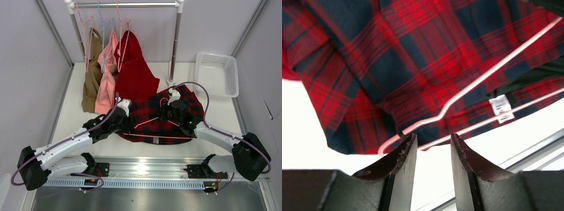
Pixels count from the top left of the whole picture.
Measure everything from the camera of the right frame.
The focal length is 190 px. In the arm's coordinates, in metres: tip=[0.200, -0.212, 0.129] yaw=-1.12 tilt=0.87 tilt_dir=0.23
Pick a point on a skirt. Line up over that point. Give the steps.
Skirt: pixel (400, 47)
Where the gripper would land: (414, 125)
Error right in the image ≈ -0.014 m
Error up in the image ≈ 0.092 m
Image right, in the arm's axes = (cos(yaw), sin(yaw)) = (cos(-1.12), sin(-1.12)) = (0.436, -0.900)
Image up, in the arm's axes = (-sin(yaw), cos(yaw)) = (0.900, 0.436)
Move = error right * image right + error up * image up = -0.014 * (0.436, -0.900) + 0.092 * (0.900, 0.436) = (0.077, 0.053) m
New position = tip + move = (0.200, -0.212) + (0.077, 0.053) = (0.277, -0.159) m
Length of the move = sqrt(0.077^2 + 0.053^2) = 0.093 m
Lined up already (within 0.02 m)? 0.093 >= 0.02, so no
